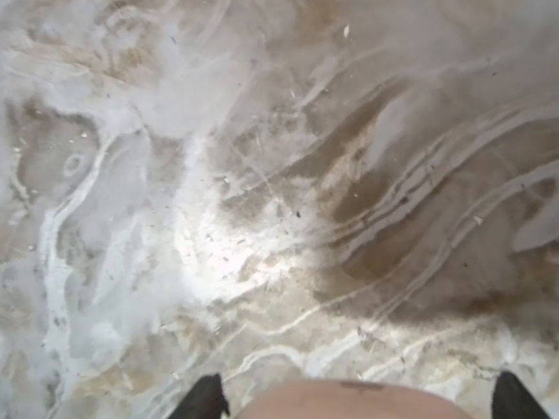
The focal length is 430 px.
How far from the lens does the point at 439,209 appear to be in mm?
118

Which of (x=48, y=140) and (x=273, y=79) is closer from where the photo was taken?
(x=273, y=79)

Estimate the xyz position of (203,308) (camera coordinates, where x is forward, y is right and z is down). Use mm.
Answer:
(153, -23, 30)

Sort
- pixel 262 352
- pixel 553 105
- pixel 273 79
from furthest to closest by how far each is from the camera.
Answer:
pixel 262 352 > pixel 273 79 > pixel 553 105

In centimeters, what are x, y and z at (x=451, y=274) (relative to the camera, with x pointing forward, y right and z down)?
(12.1, 5.1, 1.8)

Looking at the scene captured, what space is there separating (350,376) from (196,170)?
78mm

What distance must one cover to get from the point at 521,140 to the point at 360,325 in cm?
7.1

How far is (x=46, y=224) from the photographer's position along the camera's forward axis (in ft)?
0.539

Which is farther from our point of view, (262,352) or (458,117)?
(262,352)

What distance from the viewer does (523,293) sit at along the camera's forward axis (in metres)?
0.116

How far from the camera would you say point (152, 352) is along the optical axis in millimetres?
164

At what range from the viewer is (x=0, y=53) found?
0.500 ft

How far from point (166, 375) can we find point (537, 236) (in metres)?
0.130

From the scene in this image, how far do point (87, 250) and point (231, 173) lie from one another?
0.195ft

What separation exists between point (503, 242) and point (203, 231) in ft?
0.302

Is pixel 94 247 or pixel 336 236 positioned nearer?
pixel 336 236

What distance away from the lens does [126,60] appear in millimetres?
138

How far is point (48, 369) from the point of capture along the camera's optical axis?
18.1 centimetres

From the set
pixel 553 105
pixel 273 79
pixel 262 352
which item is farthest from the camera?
pixel 262 352

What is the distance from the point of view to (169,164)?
0.143m

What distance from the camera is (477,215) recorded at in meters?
0.114

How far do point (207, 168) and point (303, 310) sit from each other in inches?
2.04

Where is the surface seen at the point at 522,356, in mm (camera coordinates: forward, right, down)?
(121, 72, 41)
